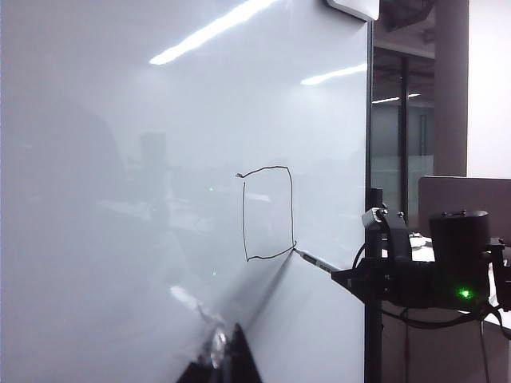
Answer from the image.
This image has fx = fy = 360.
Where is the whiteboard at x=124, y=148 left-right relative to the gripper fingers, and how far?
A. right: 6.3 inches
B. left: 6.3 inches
B.
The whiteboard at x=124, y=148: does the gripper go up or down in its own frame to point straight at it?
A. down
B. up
A.
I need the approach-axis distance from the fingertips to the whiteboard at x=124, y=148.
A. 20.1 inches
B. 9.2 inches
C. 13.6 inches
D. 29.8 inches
C.
